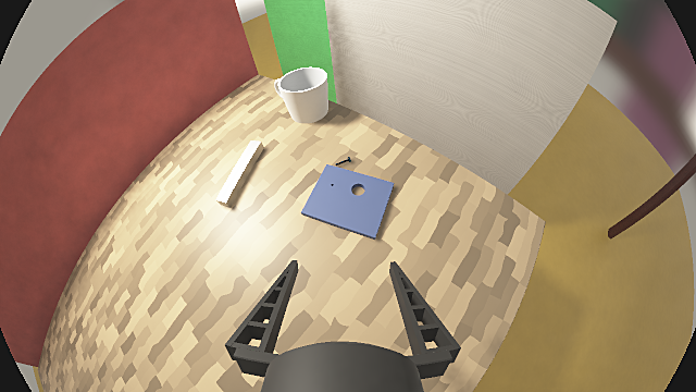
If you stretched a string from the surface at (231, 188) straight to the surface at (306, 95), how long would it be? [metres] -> 0.212
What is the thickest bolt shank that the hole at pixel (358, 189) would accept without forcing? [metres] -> 0.021
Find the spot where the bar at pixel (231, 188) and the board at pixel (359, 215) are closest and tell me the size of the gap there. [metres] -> 0.131
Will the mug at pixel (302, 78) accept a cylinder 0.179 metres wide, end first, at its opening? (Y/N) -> N
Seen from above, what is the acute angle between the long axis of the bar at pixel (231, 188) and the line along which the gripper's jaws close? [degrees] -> 75
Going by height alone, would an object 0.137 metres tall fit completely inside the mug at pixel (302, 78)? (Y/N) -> N
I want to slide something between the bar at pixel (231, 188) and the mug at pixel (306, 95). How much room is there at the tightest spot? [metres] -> 0.086
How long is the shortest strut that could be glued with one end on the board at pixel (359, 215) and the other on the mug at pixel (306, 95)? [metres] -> 0.122
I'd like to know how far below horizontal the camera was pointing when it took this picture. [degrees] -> 59
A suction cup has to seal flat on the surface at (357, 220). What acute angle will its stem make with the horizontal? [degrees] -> 90
